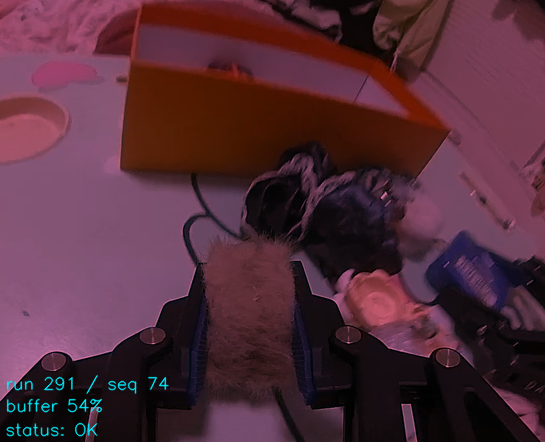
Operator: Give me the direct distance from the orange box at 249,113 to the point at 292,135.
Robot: 3.3 centimeters.
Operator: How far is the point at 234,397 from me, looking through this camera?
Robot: 11.7 centimeters.
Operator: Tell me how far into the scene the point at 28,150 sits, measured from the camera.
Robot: 15.5 centimeters.
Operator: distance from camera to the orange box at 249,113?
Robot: 16.7 centimeters.
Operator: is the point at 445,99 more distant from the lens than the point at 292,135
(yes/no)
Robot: Yes.
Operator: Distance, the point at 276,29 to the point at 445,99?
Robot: 102.8 centimeters.
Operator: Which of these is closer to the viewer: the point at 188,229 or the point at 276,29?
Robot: The point at 188,229.
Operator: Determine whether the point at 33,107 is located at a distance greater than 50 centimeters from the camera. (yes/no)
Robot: No.
